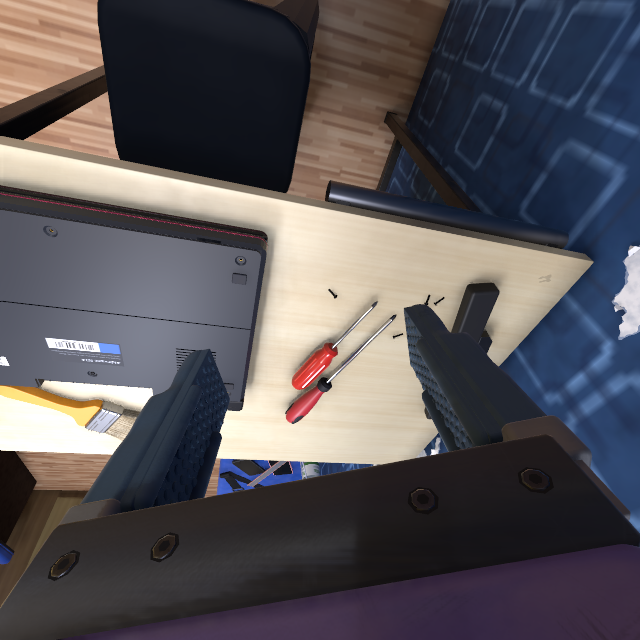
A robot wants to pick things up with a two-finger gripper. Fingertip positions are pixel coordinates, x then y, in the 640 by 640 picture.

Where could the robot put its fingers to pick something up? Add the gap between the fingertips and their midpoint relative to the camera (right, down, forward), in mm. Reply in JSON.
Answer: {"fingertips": [[317, 337], [344, 348]], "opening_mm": 40, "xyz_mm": [14, 29, 431]}

